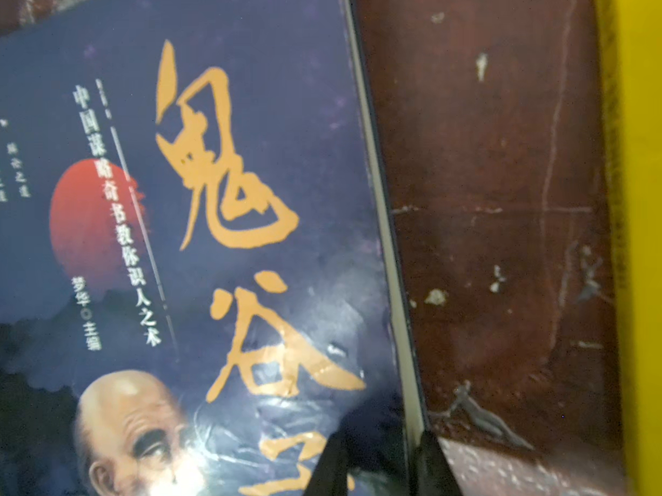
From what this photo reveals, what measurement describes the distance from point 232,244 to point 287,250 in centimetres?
1.5

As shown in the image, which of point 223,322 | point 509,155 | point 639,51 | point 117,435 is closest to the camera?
point 639,51

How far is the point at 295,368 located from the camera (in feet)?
0.30

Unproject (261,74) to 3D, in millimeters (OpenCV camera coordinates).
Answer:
(-15, -35, 82)

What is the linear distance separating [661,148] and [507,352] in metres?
0.05

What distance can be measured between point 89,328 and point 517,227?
123 mm

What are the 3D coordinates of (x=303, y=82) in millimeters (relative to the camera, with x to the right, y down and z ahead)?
(-5, -33, 79)

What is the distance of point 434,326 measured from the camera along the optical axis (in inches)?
3.63

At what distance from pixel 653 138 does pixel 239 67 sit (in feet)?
0.27

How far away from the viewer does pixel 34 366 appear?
13.2cm

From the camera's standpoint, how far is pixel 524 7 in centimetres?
6.8

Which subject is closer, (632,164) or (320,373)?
(632,164)

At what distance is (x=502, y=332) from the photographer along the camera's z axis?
8.5 centimetres

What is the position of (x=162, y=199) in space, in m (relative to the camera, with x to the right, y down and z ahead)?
(-0.042, -0.012, 0.099)

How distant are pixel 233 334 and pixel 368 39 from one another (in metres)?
0.08

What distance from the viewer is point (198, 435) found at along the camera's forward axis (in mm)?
112

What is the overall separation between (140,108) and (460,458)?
0.12m

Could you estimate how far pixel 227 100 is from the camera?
0.283ft

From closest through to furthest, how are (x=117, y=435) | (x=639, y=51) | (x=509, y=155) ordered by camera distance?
(x=639, y=51)
(x=509, y=155)
(x=117, y=435)

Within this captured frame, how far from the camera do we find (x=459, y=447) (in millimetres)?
97

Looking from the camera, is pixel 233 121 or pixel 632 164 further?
pixel 233 121

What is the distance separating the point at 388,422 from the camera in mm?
85
